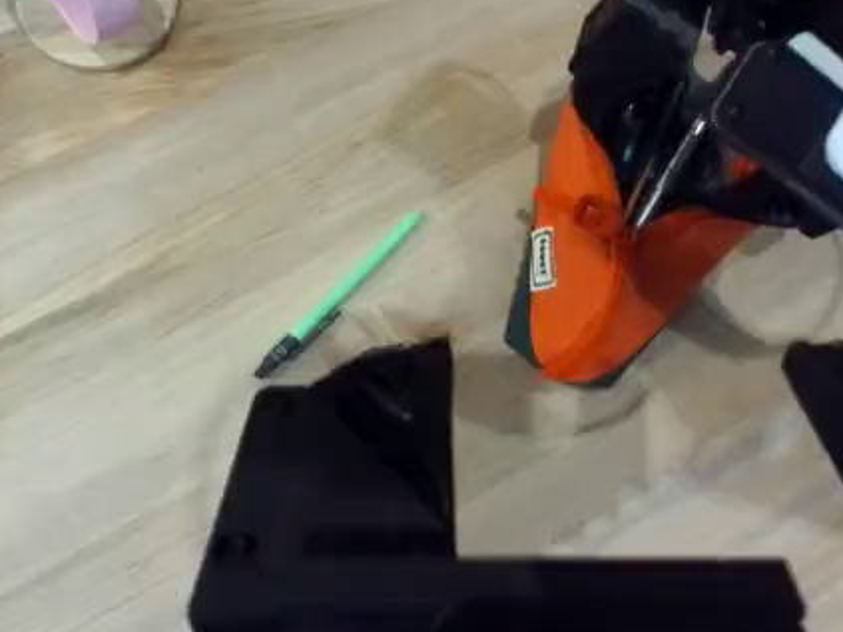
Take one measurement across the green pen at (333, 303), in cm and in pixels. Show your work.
Actual size ≈ 14.5 cm
Edge pixels: (258, 378), (422, 217)
Size in the image = √((422 − 258)² + (378 − 217)²) = 230 px
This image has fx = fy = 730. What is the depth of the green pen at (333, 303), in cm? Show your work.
Depth = focal length × actual size ÷ size in the image = 730 × 14.5 ÷ 230 = 46.0 cm
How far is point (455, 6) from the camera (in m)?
0.505
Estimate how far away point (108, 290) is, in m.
0.454
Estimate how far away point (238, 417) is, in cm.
44.8
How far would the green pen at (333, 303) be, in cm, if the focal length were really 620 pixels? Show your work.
Depth = focal length × actual size ÷ size in the image = 620 × 14.5 ÷ 230 = 39.1 cm
